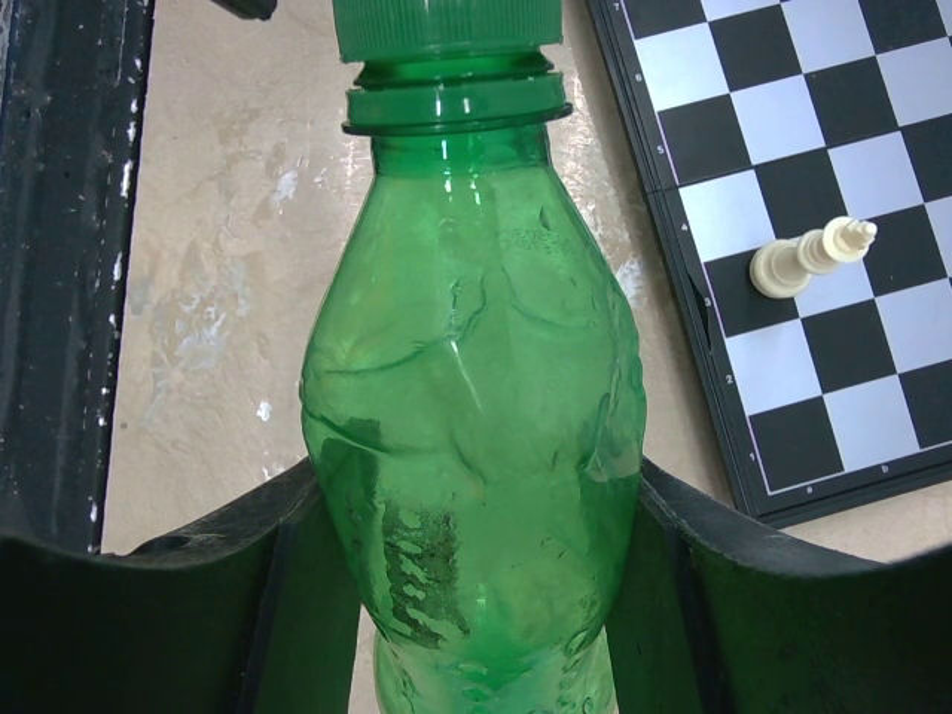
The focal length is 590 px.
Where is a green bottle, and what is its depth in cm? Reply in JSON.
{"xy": [473, 394], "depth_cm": 7.9}
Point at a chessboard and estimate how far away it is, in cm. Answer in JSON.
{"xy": [778, 118], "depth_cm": 26.4}
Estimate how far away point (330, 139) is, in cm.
28.3
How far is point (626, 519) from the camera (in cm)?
9.7
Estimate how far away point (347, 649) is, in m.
0.12
